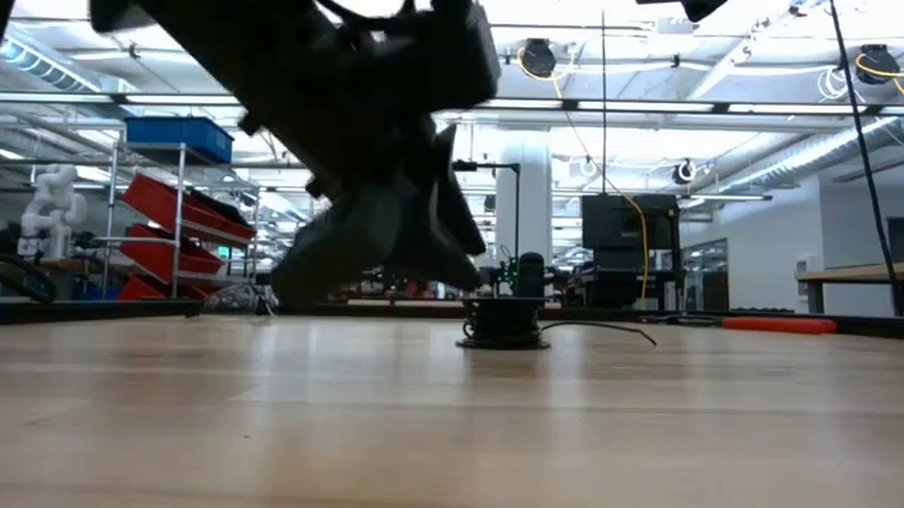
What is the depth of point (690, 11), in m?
0.424
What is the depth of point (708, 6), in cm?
39.8
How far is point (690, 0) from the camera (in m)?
0.424
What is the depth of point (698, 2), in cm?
42.3
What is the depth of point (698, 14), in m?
0.413
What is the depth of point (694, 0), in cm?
42.3
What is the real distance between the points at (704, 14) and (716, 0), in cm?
1.6
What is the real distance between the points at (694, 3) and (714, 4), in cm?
3.3
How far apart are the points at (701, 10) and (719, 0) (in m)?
0.017
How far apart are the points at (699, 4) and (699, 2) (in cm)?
0.3
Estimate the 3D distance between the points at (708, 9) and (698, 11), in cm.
1.3
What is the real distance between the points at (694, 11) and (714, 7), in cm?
2.7
